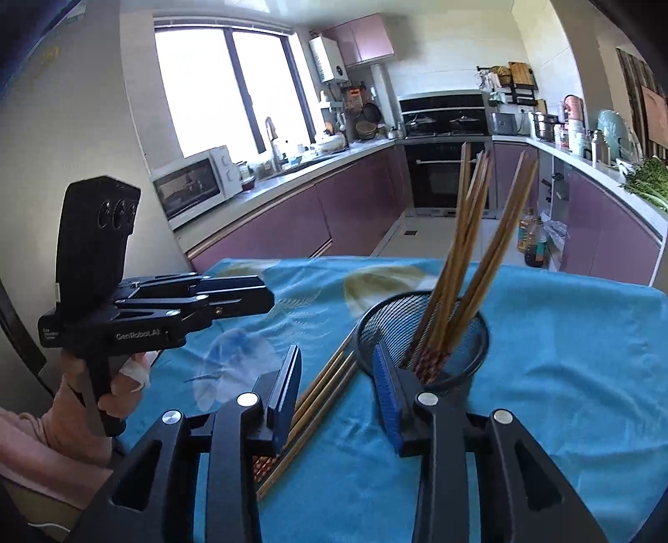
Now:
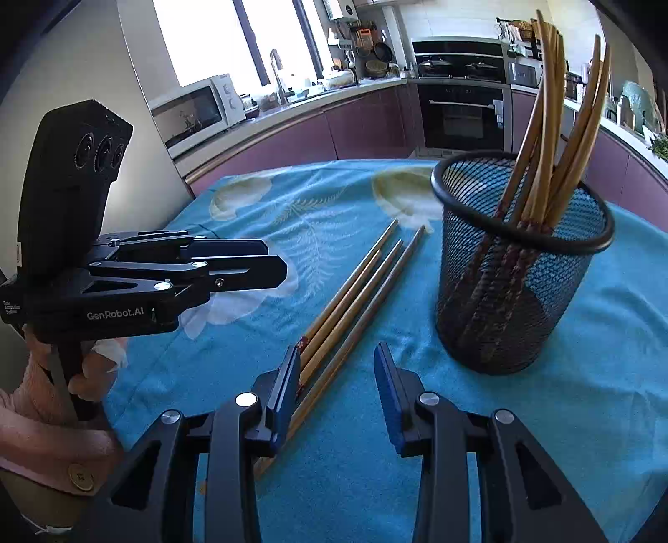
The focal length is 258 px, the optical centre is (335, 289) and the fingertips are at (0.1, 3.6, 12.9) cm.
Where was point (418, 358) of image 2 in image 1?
[361, 434]
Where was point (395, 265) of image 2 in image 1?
[352, 364]
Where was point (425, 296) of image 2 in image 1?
[370, 390]
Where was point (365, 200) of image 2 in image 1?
[337, 301]
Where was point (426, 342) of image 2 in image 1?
[367, 423]
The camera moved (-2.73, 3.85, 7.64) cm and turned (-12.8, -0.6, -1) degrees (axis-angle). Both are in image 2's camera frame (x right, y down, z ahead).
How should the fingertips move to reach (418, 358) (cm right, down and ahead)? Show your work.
In image 1: (361, 434)
Lens distortion: large, but it has little effect on this depth
Without the rotation = (361, 434) rotated by (12.8, 0.6, 1) degrees = (359, 366)
Parallax in x = 359 - 418 = -59 px
Pixels from centre = 359 - 335 = 24 px
Depth = (focal length * move right - pixels from centre * move ahead) / parallax = (258 * (-2.73) - 24 * 7.64) / (-59) = (-704.34 - 183.36) / (-59) = -887.7 / (-59) = 15.0 cm
Right of the camera: about 5.1 cm
Down from the camera: about 4.3 cm
From the fingertips = (right, down, depth) - fingertips = (5.1, 4.3, 15.0) - (0.1, 3.6, 12.9) = (5.0, 0.7, 2.1) cm
Would the fingertips close on that exact spot? no
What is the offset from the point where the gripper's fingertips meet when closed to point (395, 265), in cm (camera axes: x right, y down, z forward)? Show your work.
In image 1: (352, 364)
Lens distortion: small
Without the rotation = (352, 364) rotated by (12.8, 0.6, 1) degrees = (353, 305)
Parallax in x = 353 - 395 = -42 px
Pixels from centre = 353 - 335 = 18 px
Depth = (focal length * move right - pixels from centre * move ahead) / parallax = (258 * (-2.73) - 18 * 7.64) / (-42) = (-704.34 - 137.52) / (-42) = -841.86 / (-42) = 20.0 cm
Right of the camera = (x - centre x) * depth / focal length = (395 - 335) * 20.0 / 258 = 4.7 cm
Down from the camera = (y - centre y) * depth / focal length = (265 - 289) * 20.0 / 258 = -1.9 cm
From the fingertips = (right, down, depth) - fingertips = (4.7, -1.9, 20.0) - (0.1, 3.6, 12.9) = (4.6, -5.5, 7.1) cm
Would the fingertips close on that exact spot? no
